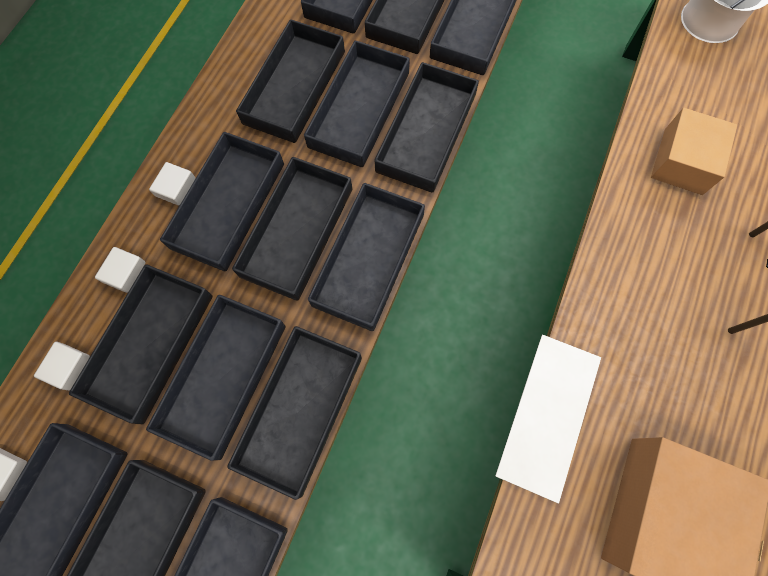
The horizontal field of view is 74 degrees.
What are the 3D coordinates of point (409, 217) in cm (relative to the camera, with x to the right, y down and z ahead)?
(10.1, -28.1, 201.8)

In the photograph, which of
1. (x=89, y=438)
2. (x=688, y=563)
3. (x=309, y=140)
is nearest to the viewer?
(x=688, y=563)

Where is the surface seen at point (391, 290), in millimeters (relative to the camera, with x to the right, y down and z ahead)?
(28, 9, 1925)

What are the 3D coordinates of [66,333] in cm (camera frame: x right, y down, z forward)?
(-119.2, 17.1, 190.3)

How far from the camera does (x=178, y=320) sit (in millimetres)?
1905

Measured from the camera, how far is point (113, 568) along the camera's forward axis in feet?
5.426

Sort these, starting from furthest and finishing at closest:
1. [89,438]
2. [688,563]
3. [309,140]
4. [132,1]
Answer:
1. [132,1]
2. [309,140]
3. [89,438]
4. [688,563]

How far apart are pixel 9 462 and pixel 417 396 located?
1715 millimetres

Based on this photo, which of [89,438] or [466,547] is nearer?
[89,438]

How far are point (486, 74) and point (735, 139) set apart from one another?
3.633 ft

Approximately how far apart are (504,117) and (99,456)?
276.9 cm

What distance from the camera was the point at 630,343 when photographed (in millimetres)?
1926

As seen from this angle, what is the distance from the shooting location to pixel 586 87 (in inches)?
126.44

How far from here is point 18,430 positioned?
1798 mm

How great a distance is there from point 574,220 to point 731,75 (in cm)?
97.8

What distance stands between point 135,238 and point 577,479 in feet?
6.222

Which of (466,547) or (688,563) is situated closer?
(688,563)

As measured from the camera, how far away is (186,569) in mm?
1627

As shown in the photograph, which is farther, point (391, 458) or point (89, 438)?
point (391, 458)

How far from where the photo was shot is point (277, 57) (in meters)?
2.228

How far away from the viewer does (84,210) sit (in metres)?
3.008

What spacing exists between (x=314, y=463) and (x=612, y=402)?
109.6cm

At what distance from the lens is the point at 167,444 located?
1.775 metres
